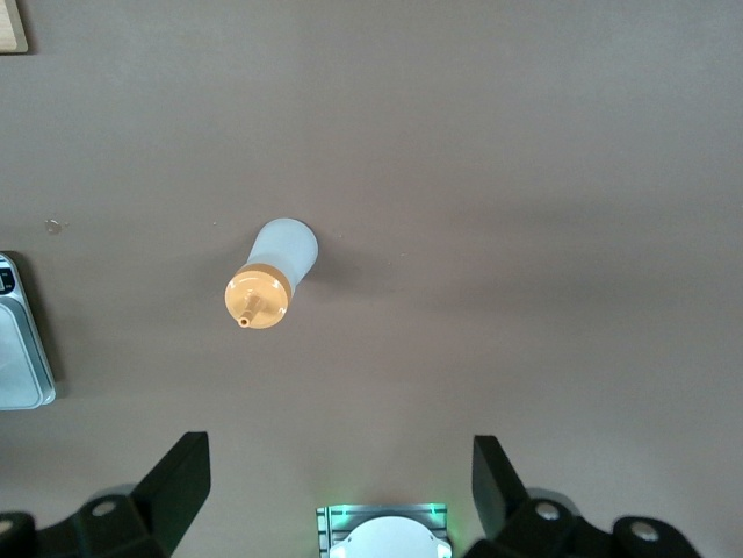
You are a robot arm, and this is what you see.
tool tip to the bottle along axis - 0.210m
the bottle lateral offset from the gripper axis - 0.081m left
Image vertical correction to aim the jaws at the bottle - Up
